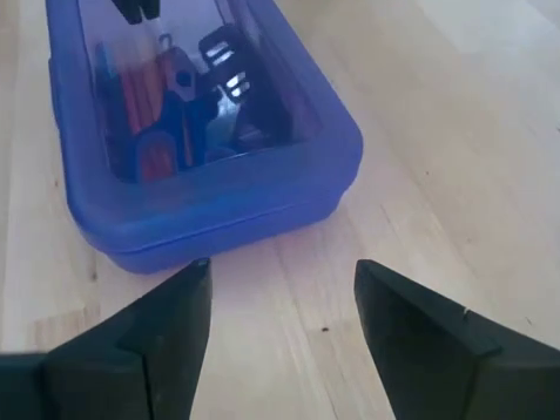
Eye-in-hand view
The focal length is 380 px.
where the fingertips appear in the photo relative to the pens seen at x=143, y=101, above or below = below
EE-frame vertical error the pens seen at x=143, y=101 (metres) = up 0.035
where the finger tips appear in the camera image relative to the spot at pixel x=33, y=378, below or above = above
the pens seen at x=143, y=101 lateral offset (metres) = left 0.077
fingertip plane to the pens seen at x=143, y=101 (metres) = 0.138
